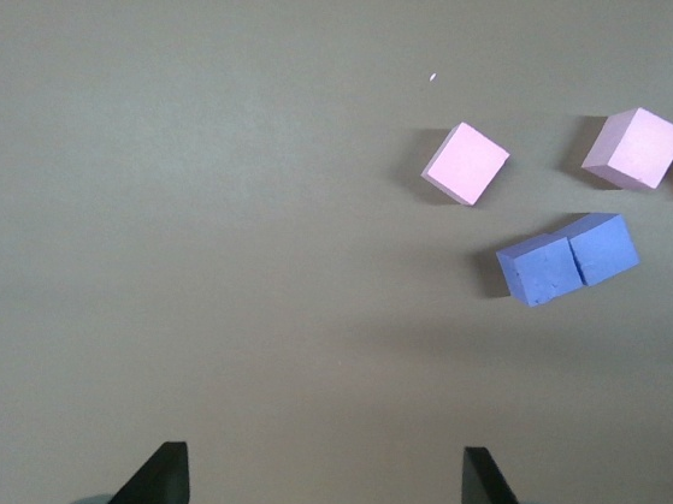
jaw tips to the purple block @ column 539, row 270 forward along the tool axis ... 34.5 cm
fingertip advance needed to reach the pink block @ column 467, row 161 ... 33.1 cm
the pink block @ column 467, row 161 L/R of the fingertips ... right
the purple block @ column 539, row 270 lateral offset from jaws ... right 20.9 cm
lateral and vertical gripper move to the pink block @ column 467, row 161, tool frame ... right 12.5 cm, up 17.0 cm
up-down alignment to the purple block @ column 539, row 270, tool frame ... up 5.8 cm
